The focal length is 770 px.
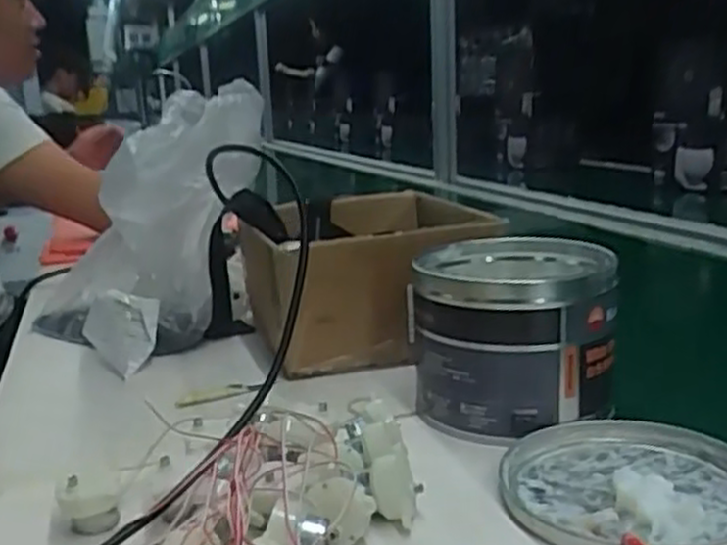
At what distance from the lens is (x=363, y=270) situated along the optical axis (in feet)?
1.912

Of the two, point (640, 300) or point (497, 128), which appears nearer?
point (640, 300)

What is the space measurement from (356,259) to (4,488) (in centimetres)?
28.1

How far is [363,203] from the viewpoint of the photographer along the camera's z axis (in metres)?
0.762

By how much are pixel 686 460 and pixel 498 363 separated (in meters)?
0.115

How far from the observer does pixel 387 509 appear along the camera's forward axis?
0.381 meters

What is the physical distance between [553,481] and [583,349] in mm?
81

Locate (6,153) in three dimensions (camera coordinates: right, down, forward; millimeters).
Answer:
(-480, -160, 1032)

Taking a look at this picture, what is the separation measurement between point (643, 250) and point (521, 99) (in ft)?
2.372

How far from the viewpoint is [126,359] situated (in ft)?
1.999

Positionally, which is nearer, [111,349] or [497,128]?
[111,349]

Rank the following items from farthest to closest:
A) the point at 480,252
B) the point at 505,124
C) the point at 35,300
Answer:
the point at 505,124 → the point at 35,300 → the point at 480,252

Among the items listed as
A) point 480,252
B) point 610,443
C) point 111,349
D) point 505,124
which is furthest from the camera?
point 505,124

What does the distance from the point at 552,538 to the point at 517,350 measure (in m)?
0.119

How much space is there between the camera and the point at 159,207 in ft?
1.944

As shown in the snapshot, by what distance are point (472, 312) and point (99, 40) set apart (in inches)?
101.07

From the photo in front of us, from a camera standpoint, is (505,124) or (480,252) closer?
(480,252)

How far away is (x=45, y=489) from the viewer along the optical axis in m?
0.438

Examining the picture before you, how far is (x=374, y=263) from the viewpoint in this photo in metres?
0.582

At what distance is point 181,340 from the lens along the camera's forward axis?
66.0cm

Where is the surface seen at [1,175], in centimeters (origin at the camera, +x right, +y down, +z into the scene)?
(-49.5, -13.2, 104.7)

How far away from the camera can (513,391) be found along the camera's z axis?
17.95 inches

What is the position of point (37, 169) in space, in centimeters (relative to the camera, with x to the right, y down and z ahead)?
(-44.4, -14.1, 104.6)
